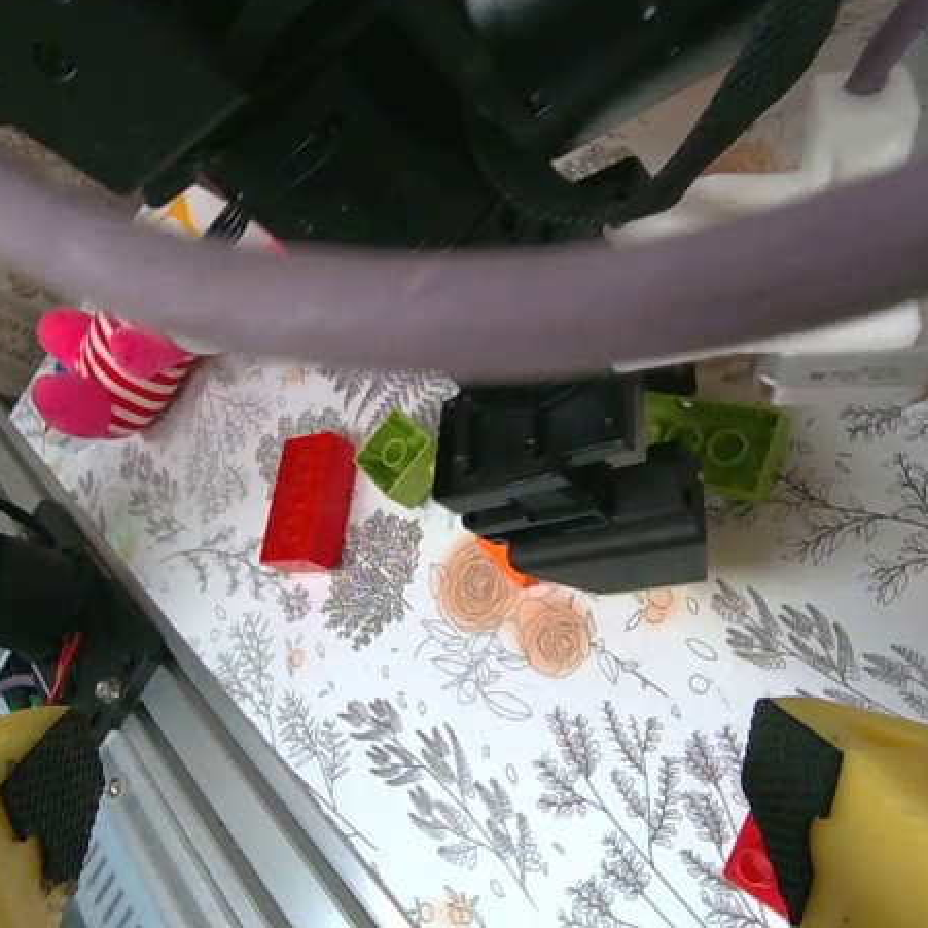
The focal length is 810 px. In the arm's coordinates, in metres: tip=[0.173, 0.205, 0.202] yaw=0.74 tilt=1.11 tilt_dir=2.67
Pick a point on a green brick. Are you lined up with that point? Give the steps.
Green brick: pixel (400, 453)
Going straight down, the gripper lands at: (816, 843)
Error right in the picture ≈ -0.130 m
Error up in the picture ≈ 0.165 m
Picture right, in the arm's axes = (cos(yaw), sin(yaw)) = (cos(0.74), sin(0.74)) = (0.738, 0.674)
Picture up, in the arm's axes = (-sin(yaw), cos(yaw)) = (-0.674, 0.738)
Move = error right · picture right + error up · picture up = -0.130 · (0.738, 0.674) + 0.165 · (-0.674, 0.738) = (-0.207, 0.034) m
New position = tip + move = (0.173, 0.205) + (-0.207, 0.034) = (-0.034, 0.239) m
Distance to move = √((-0.207)² + 0.034²) = 0.210 m
Lined up (within 0.02 m)? 0.210 ≥ 0.02, so no
